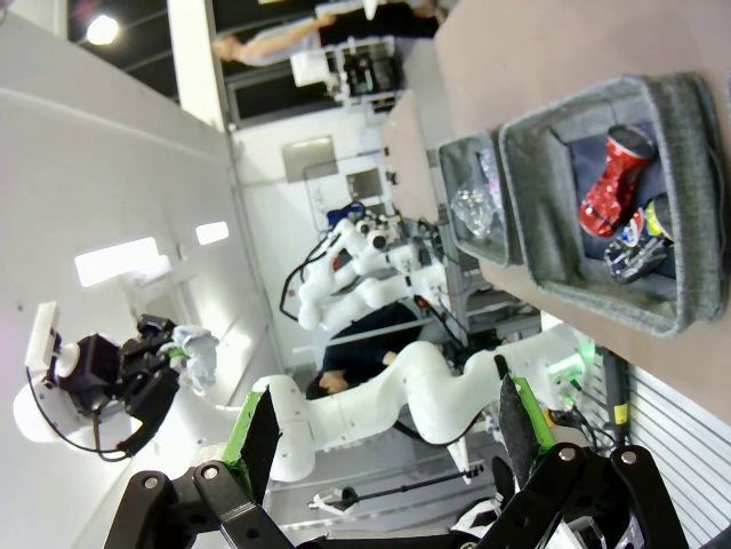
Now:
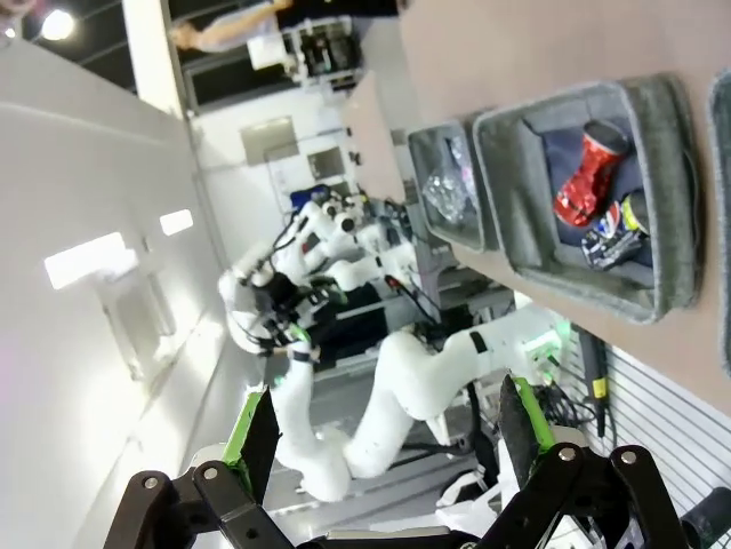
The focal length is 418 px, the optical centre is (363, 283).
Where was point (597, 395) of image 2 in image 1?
[618, 421]
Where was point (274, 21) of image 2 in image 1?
[317, 37]
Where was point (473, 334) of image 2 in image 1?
[497, 357]
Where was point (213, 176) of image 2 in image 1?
[251, 191]
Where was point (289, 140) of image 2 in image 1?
[329, 159]
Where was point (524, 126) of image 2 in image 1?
[552, 136]
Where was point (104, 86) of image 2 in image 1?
[146, 93]
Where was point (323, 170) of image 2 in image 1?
[361, 191]
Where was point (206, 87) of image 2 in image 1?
[248, 102]
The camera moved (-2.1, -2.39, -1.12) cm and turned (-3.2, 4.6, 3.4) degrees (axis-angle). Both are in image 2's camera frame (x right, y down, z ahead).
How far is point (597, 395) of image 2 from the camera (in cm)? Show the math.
Match in image 1: (618, 421)
Lens distortion: too large to triangulate
Depth by eye: about 72.2 cm
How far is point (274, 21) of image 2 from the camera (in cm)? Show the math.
Match in image 1: (317, 37)
Lens distortion: too large to triangulate
Depth by eye: about 256.0 cm
